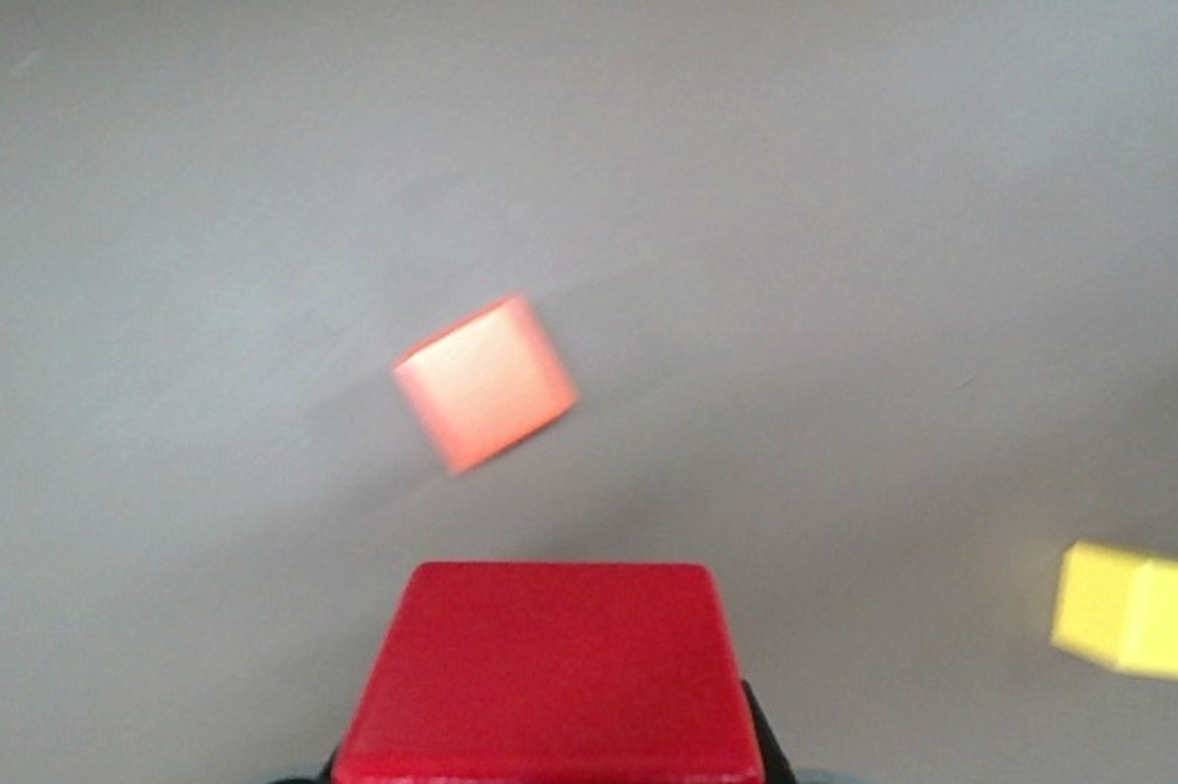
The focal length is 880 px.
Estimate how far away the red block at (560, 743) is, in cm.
10.5
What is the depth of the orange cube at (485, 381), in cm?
34.3
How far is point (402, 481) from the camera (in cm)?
37.6
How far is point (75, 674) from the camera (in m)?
0.349
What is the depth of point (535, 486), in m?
0.389
